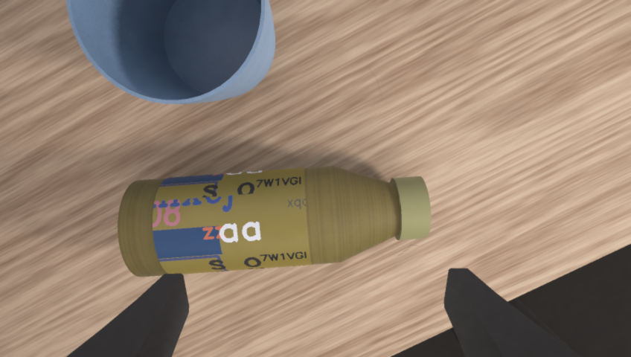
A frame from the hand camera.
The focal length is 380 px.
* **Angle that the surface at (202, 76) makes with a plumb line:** 90°
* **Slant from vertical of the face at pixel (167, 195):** 40°
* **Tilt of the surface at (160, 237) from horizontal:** 4°
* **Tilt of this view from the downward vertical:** 10°
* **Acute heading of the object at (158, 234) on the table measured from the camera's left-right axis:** 4°
